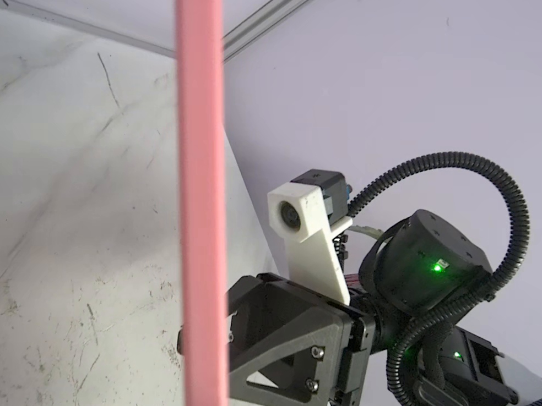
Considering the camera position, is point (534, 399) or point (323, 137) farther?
point (323, 137)

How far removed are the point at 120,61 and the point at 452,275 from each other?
458 millimetres

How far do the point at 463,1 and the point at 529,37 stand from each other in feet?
0.343

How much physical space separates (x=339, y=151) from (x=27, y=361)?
0.596 meters

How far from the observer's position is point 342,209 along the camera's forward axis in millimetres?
270

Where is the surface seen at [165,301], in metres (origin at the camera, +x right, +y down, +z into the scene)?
(-0.126, 0.109, 0.415)

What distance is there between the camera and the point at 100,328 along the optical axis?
32.5 cm

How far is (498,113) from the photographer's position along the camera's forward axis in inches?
25.44

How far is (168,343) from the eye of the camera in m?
0.395

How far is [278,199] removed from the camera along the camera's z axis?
0.258 m

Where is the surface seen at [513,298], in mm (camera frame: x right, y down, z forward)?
(393, 153, 670)

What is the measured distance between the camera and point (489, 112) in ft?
2.128

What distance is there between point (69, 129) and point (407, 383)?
1.293 ft

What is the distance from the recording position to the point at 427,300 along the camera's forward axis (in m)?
0.303

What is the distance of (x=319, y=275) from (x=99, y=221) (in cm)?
23.6

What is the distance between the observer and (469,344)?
0.349 meters

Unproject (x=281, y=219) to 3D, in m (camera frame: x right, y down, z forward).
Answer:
(0.005, 0.012, 0.266)

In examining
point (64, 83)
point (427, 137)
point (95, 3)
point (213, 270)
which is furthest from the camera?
point (427, 137)

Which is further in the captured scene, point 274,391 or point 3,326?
point 3,326

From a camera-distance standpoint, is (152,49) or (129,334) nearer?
(129,334)

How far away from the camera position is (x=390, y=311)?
32.0 cm

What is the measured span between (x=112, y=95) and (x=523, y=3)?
598 mm

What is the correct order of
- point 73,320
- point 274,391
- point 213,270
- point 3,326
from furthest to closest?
point 73,320 → point 3,326 → point 274,391 → point 213,270
